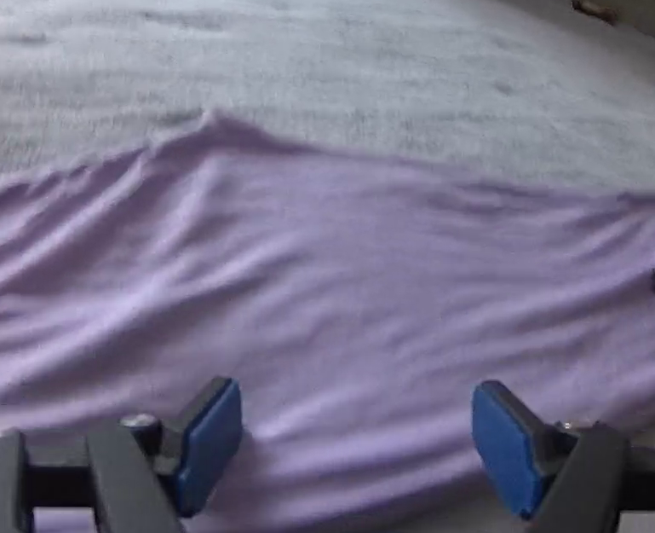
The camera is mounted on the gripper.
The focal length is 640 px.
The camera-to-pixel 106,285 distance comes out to 0.19 meters.
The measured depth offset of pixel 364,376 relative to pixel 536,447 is 0.08 meters.
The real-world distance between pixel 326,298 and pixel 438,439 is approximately 0.06 meters.
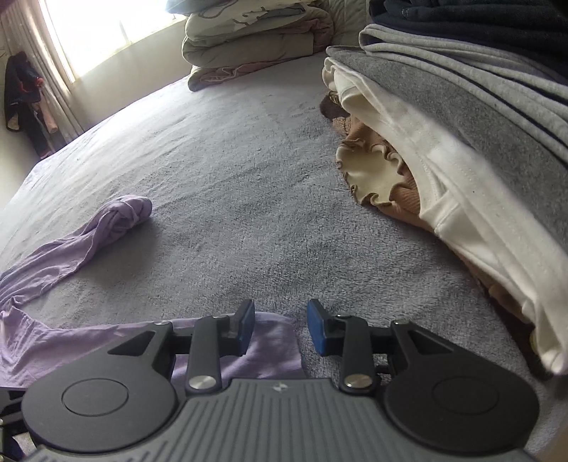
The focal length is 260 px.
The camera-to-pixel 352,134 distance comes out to 0.24 meters.
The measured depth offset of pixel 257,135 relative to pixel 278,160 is 0.07 meters.
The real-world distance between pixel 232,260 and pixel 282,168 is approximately 0.13 meters.
